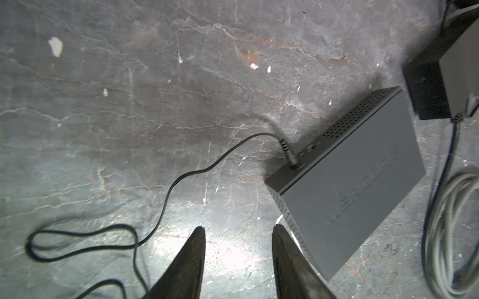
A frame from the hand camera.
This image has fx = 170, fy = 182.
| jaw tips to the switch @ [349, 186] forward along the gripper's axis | 2.3 in |
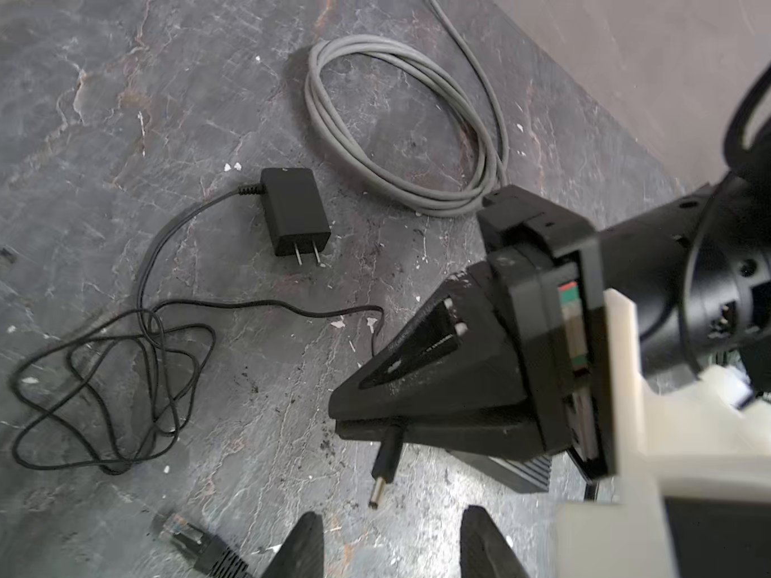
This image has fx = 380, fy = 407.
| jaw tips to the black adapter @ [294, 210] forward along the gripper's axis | 7.6 in |
